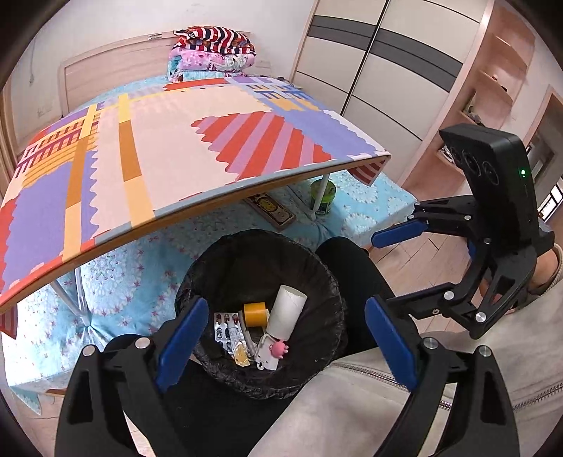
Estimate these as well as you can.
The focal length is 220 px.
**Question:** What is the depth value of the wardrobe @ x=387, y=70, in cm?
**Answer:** 124 cm

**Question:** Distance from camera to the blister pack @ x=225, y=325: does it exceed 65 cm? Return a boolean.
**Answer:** False

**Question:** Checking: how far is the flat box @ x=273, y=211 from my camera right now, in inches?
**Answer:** 23 in

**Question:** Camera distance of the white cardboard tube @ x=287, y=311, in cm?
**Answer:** 38 cm

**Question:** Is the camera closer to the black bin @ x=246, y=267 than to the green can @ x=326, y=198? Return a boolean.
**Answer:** True

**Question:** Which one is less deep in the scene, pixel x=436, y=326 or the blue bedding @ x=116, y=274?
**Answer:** The blue bedding @ x=116, y=274

